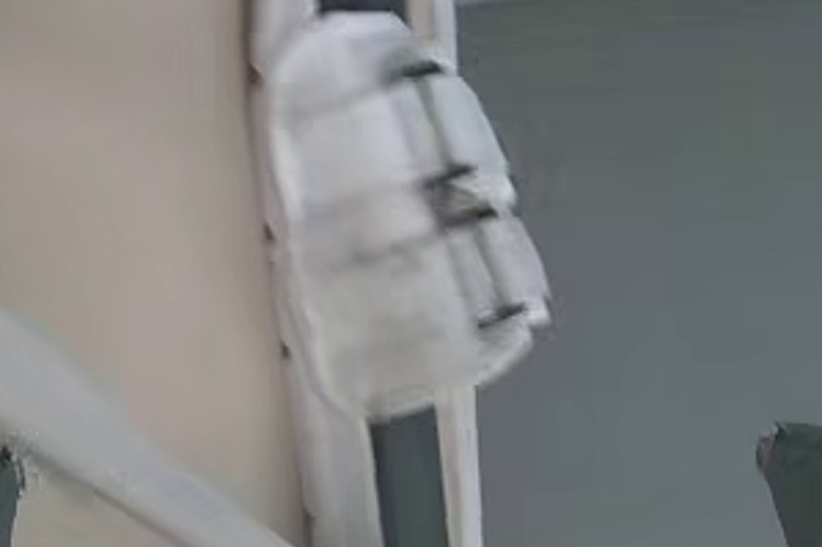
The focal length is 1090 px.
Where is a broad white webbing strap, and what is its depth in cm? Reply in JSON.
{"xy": [408, 265], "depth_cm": 28.8}
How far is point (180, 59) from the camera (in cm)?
25.9
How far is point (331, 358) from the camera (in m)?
0.30
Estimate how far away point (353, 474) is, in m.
0.31
